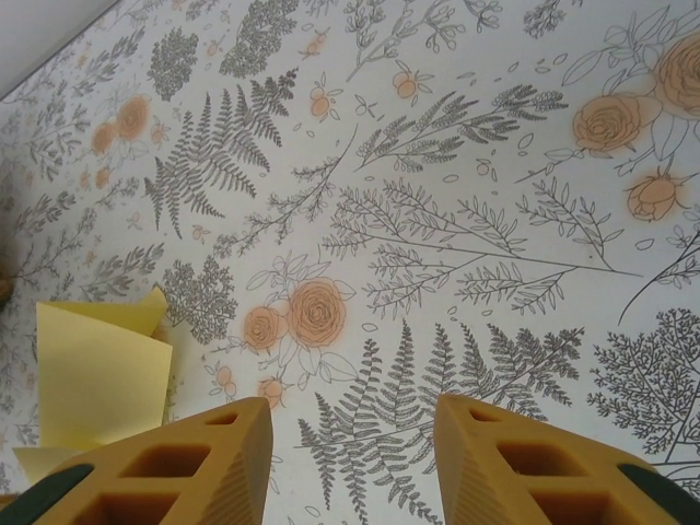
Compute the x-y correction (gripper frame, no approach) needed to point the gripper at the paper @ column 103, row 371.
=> left by 6.6 inches, down by 4.8 inches
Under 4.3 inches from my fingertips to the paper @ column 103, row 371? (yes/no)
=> no
